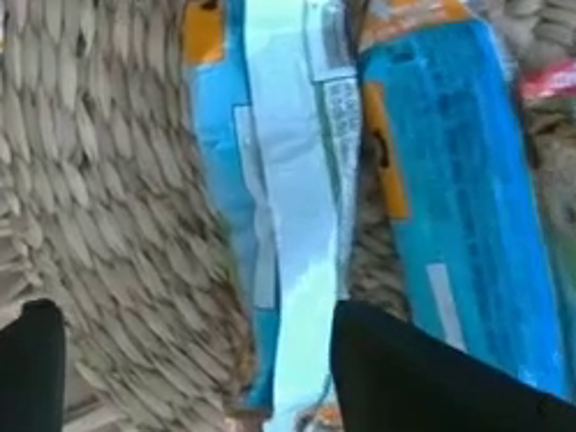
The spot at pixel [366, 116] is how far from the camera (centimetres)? 16.8
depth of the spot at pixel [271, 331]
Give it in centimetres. 15.2
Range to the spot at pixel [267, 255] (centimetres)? 15.5
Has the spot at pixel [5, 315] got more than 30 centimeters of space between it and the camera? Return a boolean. false
